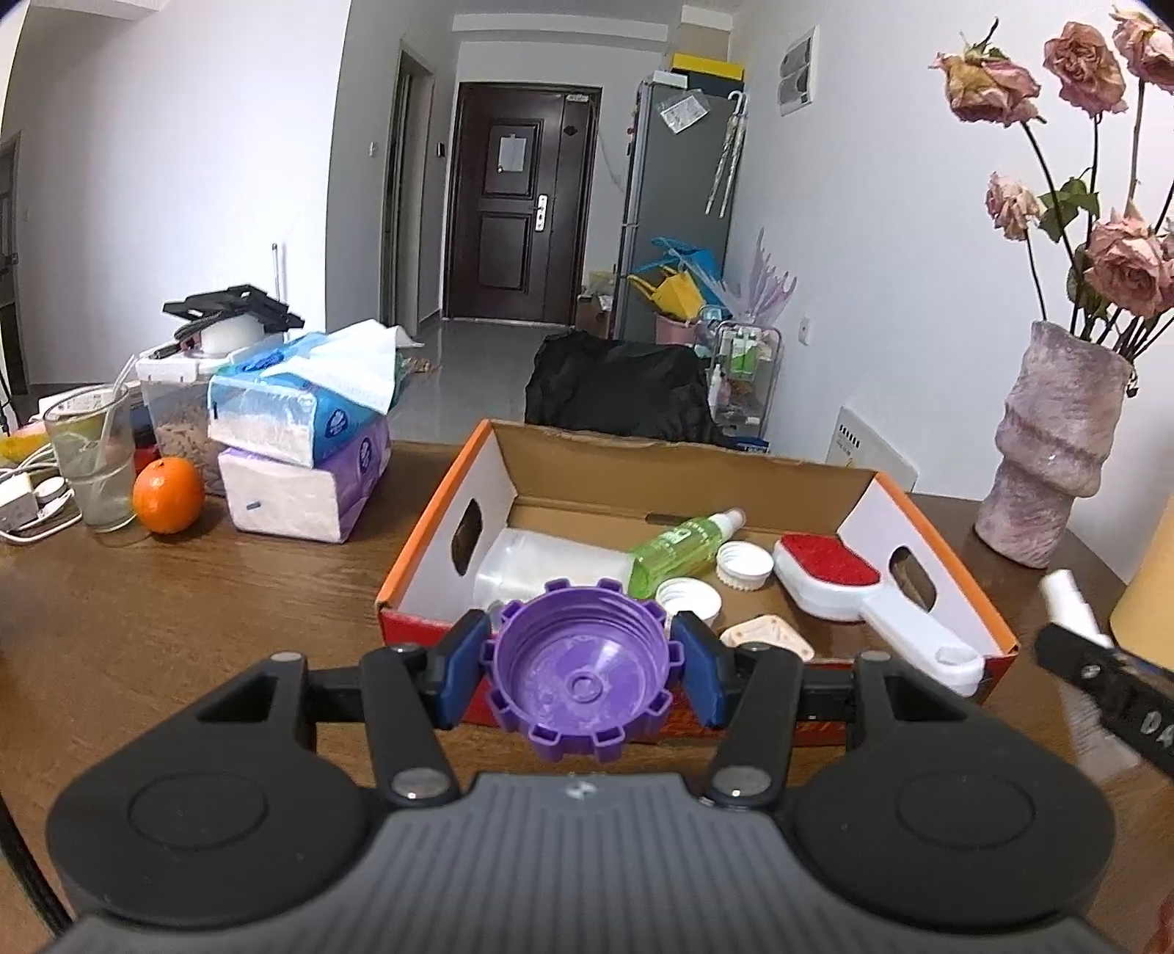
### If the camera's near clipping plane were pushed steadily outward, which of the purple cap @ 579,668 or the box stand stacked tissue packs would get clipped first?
the purple cap

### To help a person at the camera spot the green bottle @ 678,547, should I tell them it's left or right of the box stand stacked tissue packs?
right

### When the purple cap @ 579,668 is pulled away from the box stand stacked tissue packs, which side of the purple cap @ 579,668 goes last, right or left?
left

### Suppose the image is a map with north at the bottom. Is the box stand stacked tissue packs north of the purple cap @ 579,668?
no

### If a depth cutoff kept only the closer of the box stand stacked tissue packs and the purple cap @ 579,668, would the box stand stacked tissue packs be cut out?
yes

